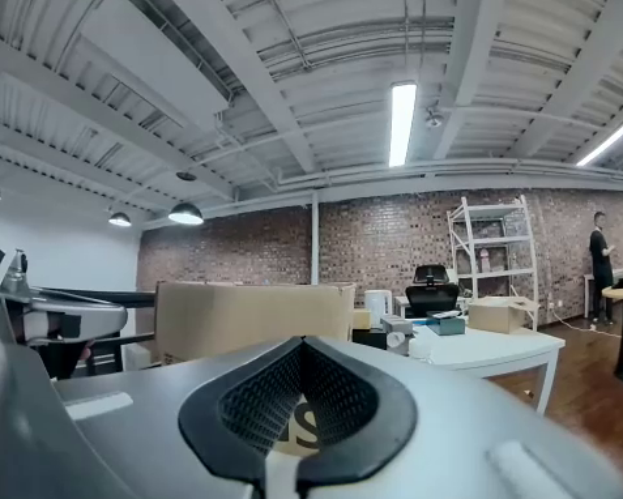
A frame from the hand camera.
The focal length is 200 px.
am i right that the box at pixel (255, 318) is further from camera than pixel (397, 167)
No
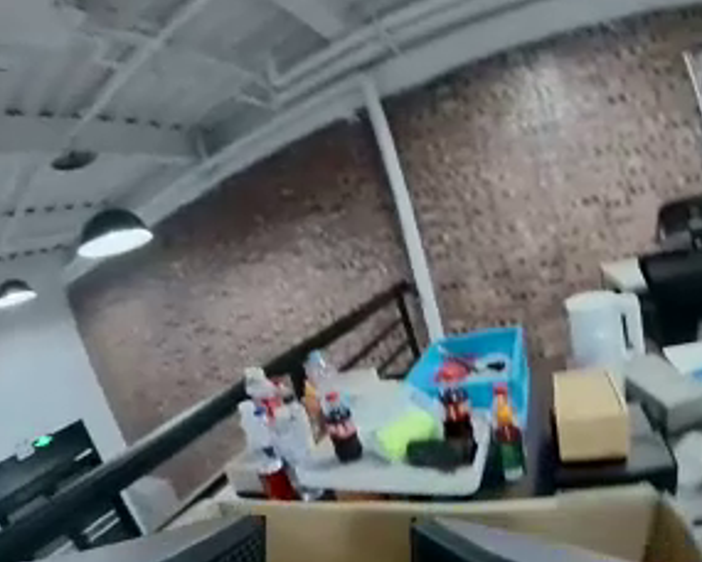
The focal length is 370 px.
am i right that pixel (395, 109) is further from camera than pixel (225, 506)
Yes
